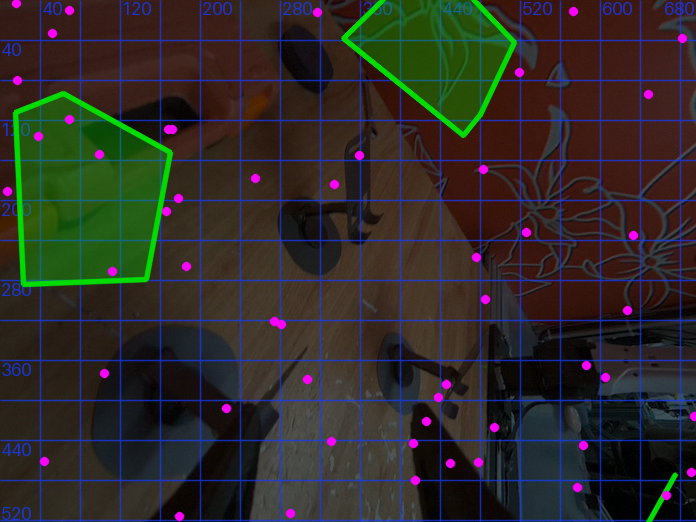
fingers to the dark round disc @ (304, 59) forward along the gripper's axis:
39 centimeters
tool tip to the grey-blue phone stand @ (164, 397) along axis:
6 centimeters
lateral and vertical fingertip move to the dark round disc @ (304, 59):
4 centimeters left / 13 centimeters up
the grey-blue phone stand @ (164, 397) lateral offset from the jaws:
11 centimeters left
